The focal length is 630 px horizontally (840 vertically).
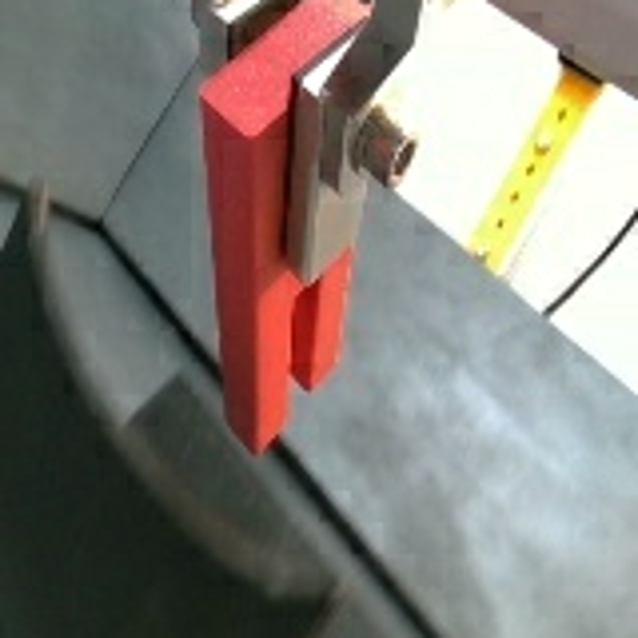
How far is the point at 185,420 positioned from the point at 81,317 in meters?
0.12

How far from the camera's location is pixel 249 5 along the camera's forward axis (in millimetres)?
123

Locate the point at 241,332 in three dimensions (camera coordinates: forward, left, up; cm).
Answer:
(14.7, 1.9, -0.2)

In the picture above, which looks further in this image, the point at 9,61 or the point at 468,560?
the point at 9,61

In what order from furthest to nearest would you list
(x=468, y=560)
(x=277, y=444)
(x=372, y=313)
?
(x=372, y=313), (x=277, y=444), (x=468, y=560)

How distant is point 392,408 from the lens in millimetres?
397

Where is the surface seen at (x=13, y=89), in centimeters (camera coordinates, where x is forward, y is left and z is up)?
(39.9, 20.4, 11.6)

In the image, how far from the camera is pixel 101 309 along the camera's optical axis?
36.7 cm

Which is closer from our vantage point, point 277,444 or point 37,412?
point 37,412

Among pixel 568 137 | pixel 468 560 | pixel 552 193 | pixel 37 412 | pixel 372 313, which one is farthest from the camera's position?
pixel 552 193

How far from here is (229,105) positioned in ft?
0.37

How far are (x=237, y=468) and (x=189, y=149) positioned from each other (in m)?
0.32

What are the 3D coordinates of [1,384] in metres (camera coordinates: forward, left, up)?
(0.163, 0.088, -0.014)

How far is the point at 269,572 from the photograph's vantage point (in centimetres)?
12.4

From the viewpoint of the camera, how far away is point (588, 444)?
400mm

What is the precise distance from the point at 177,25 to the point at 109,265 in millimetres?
219

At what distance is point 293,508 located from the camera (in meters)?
0.35

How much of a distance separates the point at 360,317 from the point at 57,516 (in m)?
0.30

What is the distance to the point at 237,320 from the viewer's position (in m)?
0.14

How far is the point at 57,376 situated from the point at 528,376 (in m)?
0.34

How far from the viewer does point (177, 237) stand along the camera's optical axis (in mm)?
461

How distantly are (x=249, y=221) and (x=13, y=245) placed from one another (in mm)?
84

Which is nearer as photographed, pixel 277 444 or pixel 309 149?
pixel 309 149
